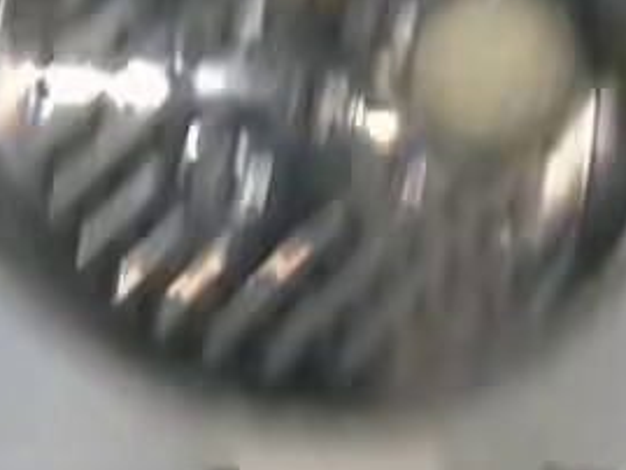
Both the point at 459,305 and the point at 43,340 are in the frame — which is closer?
the point at 459,305

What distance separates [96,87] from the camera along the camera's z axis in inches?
13.93

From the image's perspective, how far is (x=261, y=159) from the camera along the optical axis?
355 millimetres

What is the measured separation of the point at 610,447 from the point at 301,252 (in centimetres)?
28.1

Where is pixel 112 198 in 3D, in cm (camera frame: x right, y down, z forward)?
(-8.7, -1.5, 34.5)

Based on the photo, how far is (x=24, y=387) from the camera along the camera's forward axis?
46.5cm

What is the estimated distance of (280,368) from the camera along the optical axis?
33.7 cm

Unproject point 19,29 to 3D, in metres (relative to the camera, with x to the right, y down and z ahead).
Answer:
(-0.128, -0.089, 0.354)

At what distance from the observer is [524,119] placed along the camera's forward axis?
0.335 m

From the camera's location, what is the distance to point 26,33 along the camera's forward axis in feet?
1.160

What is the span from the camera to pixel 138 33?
1.183 ft

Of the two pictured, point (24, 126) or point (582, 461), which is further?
point (582, 461)

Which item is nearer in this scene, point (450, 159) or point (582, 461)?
point (450, 159)

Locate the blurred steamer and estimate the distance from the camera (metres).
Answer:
[189,215], 0.347 metres

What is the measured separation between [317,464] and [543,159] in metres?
0.236

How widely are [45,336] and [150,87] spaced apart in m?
0.195

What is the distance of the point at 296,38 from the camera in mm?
366

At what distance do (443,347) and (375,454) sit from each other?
0.517 feet
